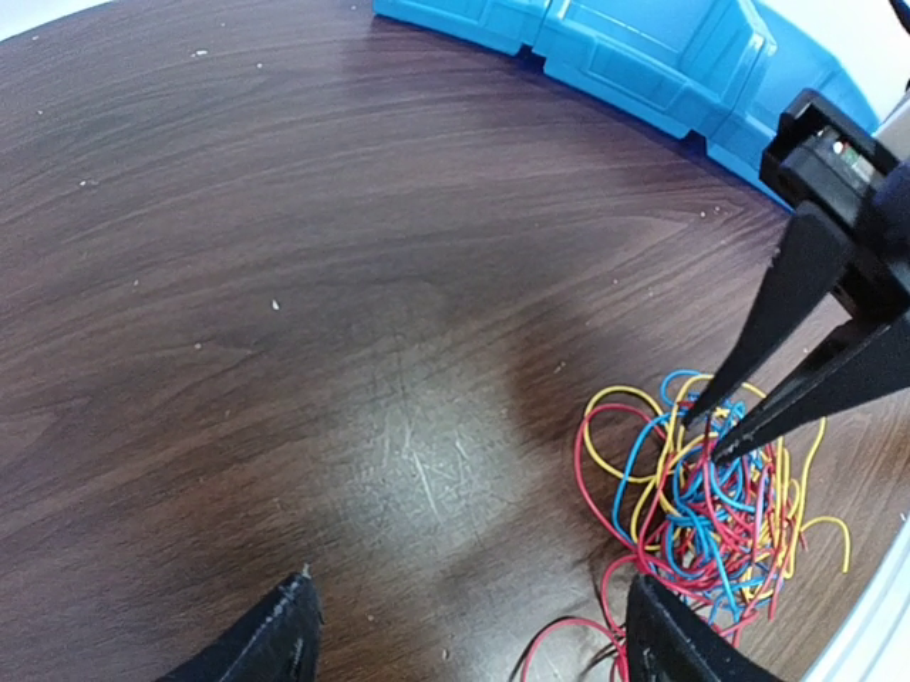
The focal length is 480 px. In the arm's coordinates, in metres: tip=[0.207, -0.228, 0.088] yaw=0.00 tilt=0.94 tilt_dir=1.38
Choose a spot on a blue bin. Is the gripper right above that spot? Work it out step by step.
Blue bin: at (498, 24)
Spot straight below the gripper: (418, 597)
Error right in the picture ≈ 0.030 m
Error up in the picture ≈ 0.357 m
Picture right, in the arm's axes = (cos(yaw), sin(yaw)) = (cos(0.00), sin(0.00)) = (1.000, 0.000)
Picture up, in the arm's axes = (-sin(yaw), cos(yaw)) = (0.000, 1.000)
Move = error right × picture right + error up × picture up = 0.030 × (1.000, 0.000) + 0.357 × (0.000, 1.000) = (0.030, 0.357) m
New position = tip + move = (0.207, -0.228) + (0.030, 0.357) = (0.237, 0.129) m
Length of the move = √(0.030² + 0.357²) = 0.358 m
Lined up (within 0.02 m)? 0.358 ≥ 0.02, so no
